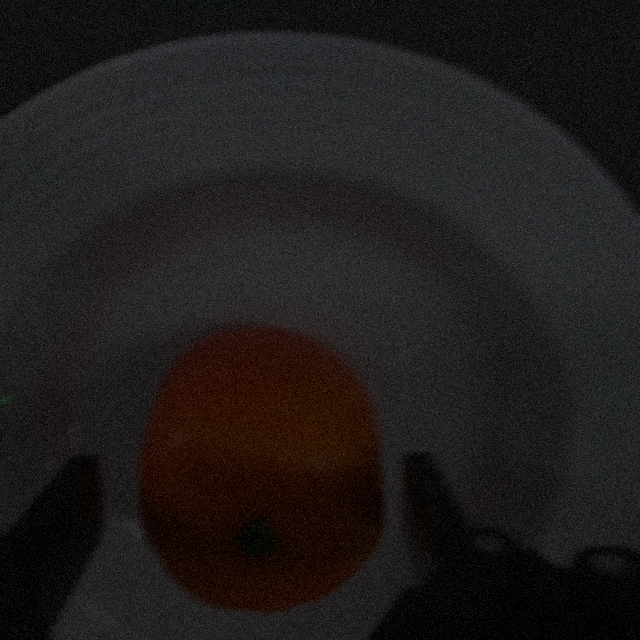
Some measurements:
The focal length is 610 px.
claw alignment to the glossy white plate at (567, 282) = Right by 3 inches, up by 2 inches.
